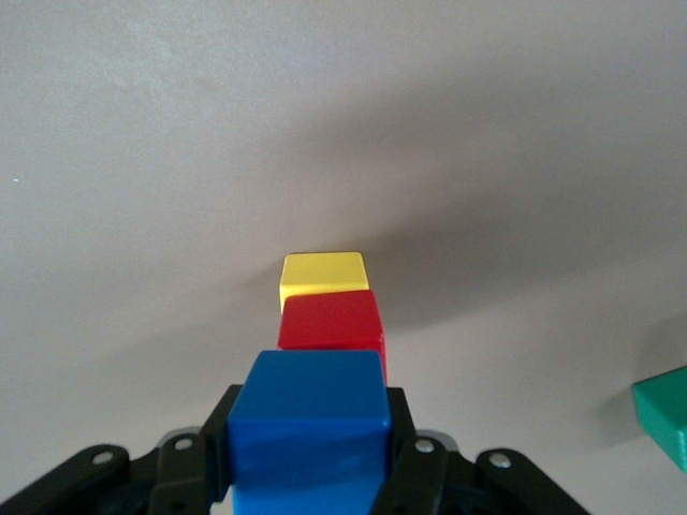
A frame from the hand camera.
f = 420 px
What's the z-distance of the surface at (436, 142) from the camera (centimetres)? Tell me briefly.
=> I'd estimate 24.9 centimeters.
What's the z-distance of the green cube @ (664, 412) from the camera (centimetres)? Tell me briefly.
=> I'd estimate 30.7 centimeters.
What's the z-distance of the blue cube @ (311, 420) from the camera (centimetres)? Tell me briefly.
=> I'd estimate 12.9 centimeters.
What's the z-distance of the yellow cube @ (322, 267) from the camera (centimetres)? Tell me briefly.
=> I'd estimate 25.1 centimeters.
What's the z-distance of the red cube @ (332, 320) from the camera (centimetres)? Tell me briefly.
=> I'd estimate 20.1 centimeters.
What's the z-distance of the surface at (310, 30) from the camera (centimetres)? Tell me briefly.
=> I'd estimate 22.2 centimeters.
